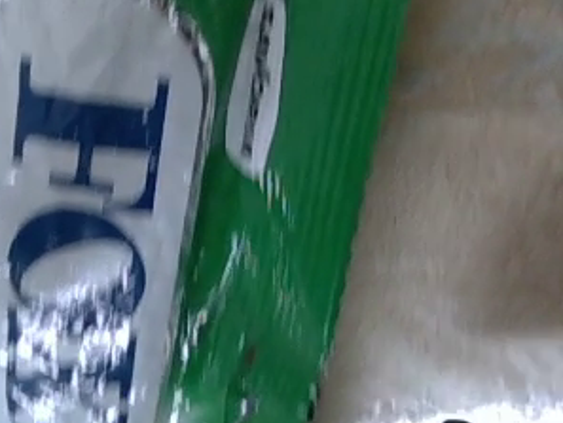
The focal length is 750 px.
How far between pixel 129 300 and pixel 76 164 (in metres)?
0.021

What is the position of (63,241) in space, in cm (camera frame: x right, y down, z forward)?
(-3.0, 0.4, 9.9)

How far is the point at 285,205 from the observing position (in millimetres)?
93

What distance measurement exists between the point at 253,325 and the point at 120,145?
0.098 ft

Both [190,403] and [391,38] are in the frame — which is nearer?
[391,38]

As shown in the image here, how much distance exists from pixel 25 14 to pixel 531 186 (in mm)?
68

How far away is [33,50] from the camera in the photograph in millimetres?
88

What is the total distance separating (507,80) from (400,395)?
0.051m

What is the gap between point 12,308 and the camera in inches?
4.13

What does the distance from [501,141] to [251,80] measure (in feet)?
0.113

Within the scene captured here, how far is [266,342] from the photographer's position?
101mm

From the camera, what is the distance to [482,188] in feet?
0.339

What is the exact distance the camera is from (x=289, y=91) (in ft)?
0.287

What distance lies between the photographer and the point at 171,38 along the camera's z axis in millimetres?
86

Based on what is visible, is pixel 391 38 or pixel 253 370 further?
pixel 253 370

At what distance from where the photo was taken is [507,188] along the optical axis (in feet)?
0.336

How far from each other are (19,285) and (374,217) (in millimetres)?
52

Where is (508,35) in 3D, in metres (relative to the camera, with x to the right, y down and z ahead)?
(0.027, -0.022, 0.095)

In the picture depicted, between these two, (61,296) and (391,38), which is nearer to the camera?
(391,38)

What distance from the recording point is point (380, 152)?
10.6 cm

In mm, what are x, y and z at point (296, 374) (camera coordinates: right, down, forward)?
(2, 22, 102)
